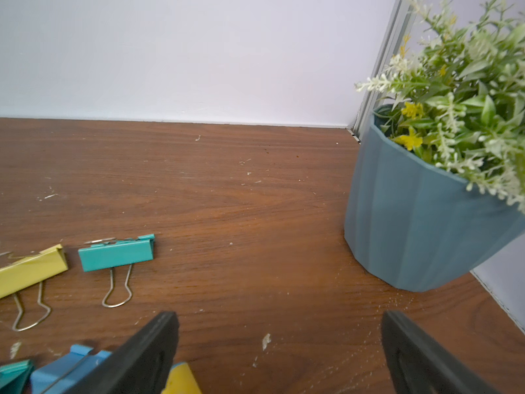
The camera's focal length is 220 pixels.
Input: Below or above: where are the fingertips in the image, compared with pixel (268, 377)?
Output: above
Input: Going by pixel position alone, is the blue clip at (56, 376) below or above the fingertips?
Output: below
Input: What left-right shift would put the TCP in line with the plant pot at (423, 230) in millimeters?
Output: 109 right
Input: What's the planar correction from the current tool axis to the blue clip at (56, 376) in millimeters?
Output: 125 left, then 56 down
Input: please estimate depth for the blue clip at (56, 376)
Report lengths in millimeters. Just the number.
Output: 129
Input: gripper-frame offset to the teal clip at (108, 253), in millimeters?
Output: 142 left, then 39 down, then 89 forward
